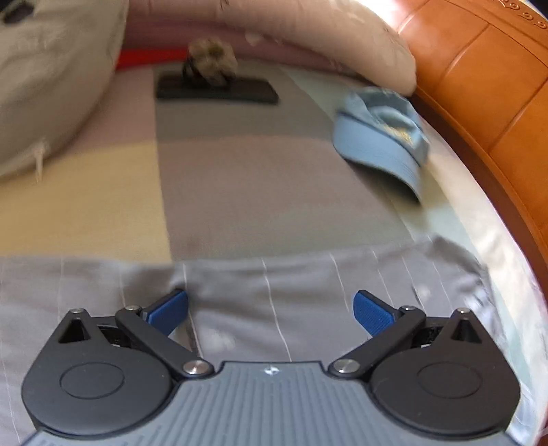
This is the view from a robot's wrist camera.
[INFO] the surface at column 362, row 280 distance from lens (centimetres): 19
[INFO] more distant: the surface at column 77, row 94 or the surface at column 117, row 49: surface at column 117, row 49
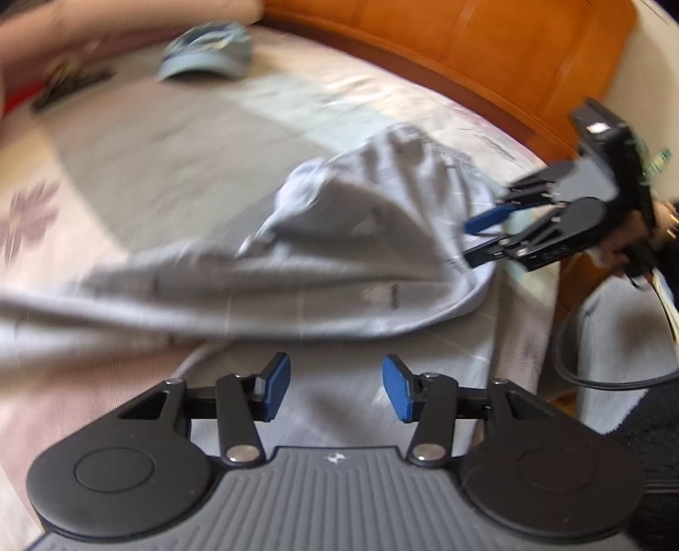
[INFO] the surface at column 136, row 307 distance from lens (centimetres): 16
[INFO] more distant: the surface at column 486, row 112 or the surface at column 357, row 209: surface at column 486, row 112
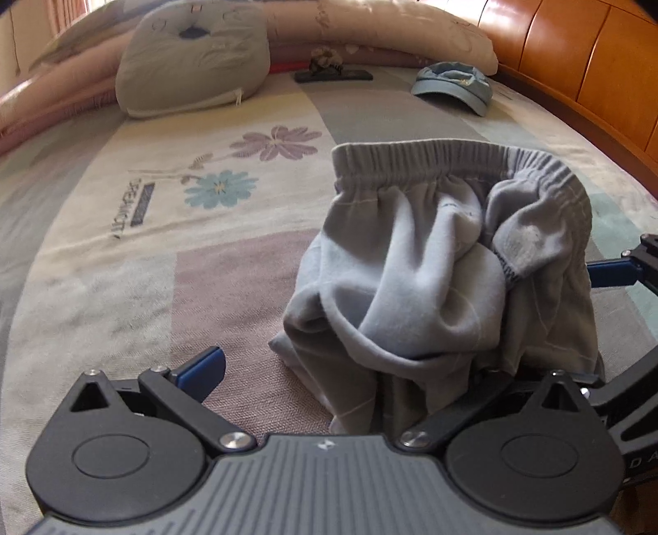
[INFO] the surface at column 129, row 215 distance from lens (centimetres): 25
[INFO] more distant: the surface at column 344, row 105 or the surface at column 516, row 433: surface at column 344, row 105
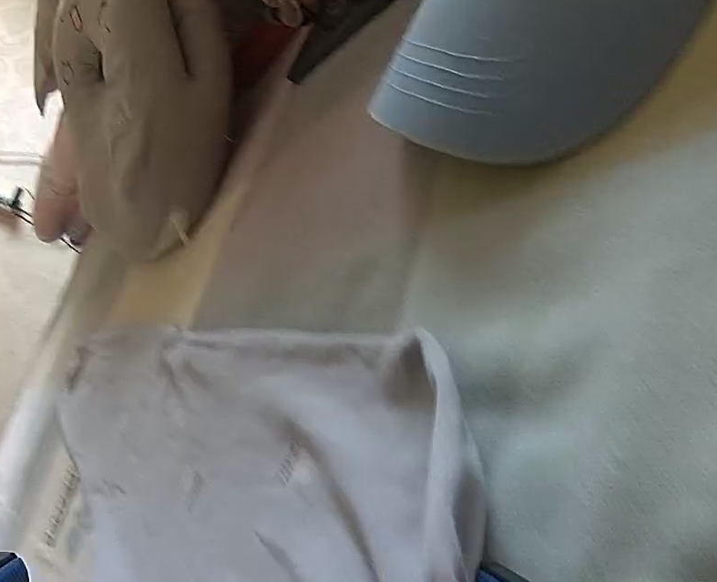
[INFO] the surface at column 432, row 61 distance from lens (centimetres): 23
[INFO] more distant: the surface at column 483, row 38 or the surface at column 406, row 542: surface at column 483, row 38
